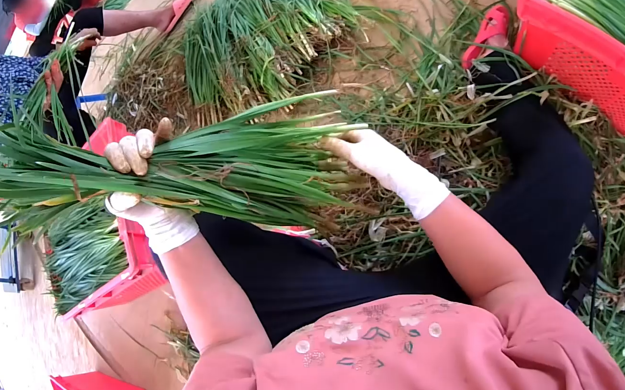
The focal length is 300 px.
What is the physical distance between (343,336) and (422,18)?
81.6cm

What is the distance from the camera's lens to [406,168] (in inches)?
14.15

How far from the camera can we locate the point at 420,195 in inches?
13.57

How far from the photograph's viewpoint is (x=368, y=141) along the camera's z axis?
15.18 inches

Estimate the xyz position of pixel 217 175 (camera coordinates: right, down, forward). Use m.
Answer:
(-0.097, -0.019, 0.289)

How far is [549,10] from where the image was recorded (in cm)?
32.3

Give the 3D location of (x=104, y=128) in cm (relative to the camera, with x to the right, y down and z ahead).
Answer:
(-55.6, -16.4, 62.3)

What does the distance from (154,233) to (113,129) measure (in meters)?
0.483

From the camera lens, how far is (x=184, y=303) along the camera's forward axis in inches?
12.42

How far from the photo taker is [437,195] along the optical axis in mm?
338

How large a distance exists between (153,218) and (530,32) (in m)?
0.705

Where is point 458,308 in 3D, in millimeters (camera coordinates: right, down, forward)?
(136, 110, 240)

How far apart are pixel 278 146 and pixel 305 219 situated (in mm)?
115

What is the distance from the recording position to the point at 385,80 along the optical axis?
27.66 inches

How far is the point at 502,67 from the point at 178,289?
73.5cm

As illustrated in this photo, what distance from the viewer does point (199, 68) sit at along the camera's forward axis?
0.851 meters

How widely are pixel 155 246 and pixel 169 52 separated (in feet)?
3.227

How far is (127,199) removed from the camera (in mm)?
234
